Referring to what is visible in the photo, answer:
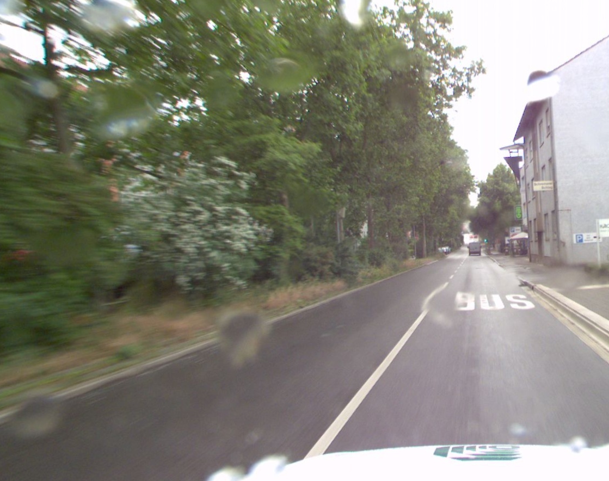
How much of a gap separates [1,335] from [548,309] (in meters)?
9.74

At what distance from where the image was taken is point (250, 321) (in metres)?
11.8

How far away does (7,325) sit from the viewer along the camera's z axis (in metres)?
7.58

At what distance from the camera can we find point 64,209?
7407mm

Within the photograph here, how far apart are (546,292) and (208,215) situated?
30.0ft

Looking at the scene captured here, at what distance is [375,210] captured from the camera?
39.6 metres

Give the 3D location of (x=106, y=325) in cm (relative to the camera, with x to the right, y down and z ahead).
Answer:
(-284, 131, 957)

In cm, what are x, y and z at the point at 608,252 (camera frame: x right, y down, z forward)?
(1551, 63, 2411)

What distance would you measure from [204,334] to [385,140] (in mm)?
19638

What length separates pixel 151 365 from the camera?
8.29 m

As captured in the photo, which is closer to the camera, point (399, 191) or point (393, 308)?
point (393, 308)

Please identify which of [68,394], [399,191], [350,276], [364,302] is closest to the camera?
[68,394]

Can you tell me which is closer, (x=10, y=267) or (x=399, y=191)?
(x=10, y=267)

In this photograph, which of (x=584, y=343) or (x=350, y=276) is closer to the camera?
(x=584, y=343)

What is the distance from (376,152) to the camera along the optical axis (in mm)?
25150

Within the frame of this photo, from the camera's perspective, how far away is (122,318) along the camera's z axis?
10083 mm

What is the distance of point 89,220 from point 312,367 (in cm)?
388

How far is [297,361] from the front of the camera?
7720 mm

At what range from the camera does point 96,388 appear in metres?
7.24

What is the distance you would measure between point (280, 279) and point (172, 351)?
19.9 ft

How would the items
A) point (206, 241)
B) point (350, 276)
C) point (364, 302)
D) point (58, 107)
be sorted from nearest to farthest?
point (58, 107), point (206, 241), point (364, 302), point (350, 276)

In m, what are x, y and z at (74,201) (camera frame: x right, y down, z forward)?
(-2.89, -0.52, 8.44)

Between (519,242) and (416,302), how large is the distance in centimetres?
5381
